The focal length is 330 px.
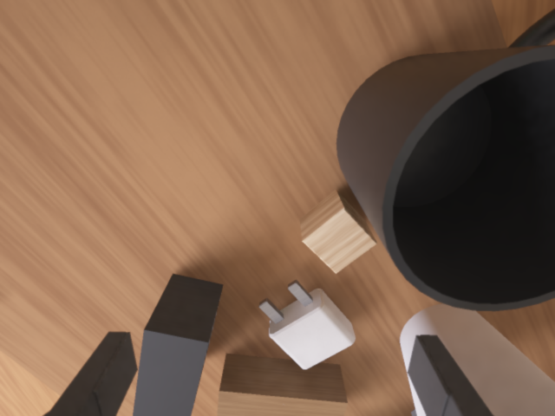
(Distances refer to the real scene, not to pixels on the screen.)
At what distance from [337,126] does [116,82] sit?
0.110m

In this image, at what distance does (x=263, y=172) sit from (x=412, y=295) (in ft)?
0.407

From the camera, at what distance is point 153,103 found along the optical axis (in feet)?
0.532

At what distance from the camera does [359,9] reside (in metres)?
0.146

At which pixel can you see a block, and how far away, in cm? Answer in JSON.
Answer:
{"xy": [336, 231], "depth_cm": 16.0}

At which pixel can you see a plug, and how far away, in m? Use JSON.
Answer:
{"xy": [309, 326], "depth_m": 0.194}

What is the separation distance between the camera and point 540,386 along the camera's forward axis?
145mm

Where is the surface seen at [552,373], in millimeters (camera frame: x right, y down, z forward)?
(197, 118, 234)

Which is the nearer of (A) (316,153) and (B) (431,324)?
(A) (316,153)

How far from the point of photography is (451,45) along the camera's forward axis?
151 millimetres

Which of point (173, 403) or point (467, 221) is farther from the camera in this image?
point (173, 403)

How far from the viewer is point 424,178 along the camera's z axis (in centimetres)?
17.3

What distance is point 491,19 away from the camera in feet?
0.481

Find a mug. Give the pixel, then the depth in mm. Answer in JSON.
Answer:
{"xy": [461, 170], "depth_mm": 171}

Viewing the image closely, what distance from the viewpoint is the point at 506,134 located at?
15.2cm

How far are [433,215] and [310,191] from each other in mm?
64

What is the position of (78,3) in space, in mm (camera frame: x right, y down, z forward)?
(-88, -91, 145)

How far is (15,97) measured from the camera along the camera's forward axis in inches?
6.35

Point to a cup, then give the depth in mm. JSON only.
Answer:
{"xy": [483, 361], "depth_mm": 161}

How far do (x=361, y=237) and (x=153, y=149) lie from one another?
0.115 meters

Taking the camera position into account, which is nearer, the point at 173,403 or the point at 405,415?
the point at 173,403
